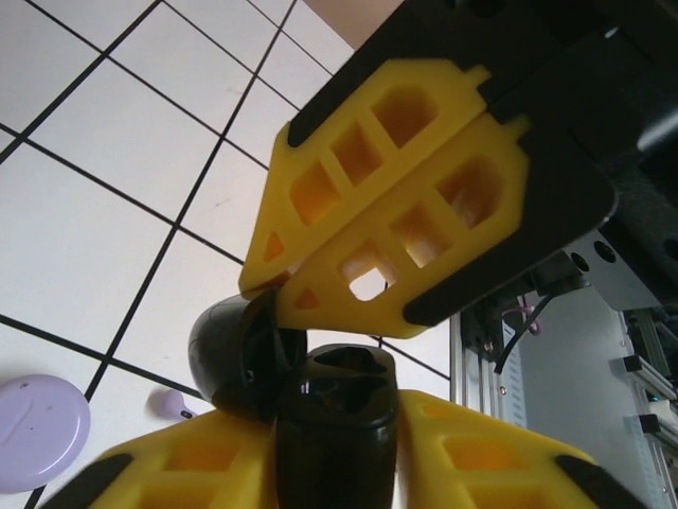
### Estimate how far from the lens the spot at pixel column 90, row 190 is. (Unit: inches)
approx. 10.2 inches

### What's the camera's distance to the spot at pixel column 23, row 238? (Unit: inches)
approx. 8.9 inches

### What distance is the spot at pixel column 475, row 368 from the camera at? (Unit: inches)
approx. 17.9 inches

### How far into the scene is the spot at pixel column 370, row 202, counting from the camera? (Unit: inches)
approx. 3.1 inches

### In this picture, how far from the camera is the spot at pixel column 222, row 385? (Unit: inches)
approx. 2.7 inches

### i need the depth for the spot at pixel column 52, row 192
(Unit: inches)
approx. 9.7 inches

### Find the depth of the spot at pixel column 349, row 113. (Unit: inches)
approx. 3.2 inches

